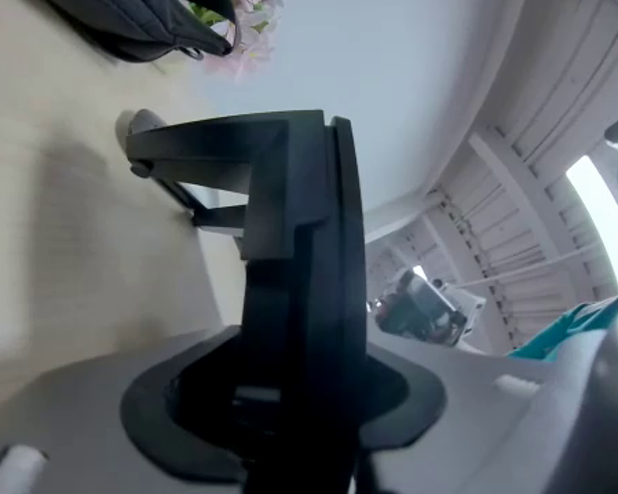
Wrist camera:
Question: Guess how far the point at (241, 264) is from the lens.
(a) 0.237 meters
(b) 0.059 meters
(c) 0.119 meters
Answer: a

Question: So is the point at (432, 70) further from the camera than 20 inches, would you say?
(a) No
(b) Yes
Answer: b

